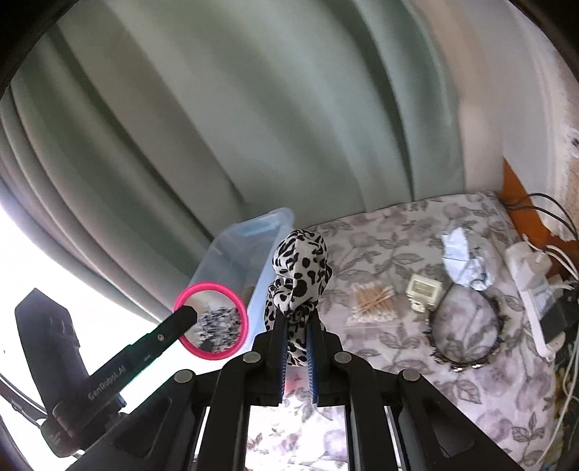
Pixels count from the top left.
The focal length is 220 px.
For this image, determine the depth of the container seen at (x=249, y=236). 45.4 centimeters
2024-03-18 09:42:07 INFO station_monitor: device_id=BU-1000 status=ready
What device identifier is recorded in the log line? The recorded device identifier is BU-1000.
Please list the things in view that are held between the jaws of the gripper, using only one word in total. Scrunchie
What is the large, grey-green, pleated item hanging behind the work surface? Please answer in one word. Curtain
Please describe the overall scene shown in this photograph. A black gripper holds a black-and-white spotted fabric item above a surface covered with a grey floral cloth. A translucent bin stands to the left, while a dark curved band, a small cream-coloured block and two small packs lie to the right. A grey-green curtain hangs in the background, and several cables are visible at the right edge.
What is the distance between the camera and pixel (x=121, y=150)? 32.4 centimeters
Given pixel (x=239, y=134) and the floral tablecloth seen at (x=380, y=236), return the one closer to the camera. Pixel (x=239, y=134)
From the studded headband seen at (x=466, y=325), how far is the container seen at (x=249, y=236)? 42.9 centimeters
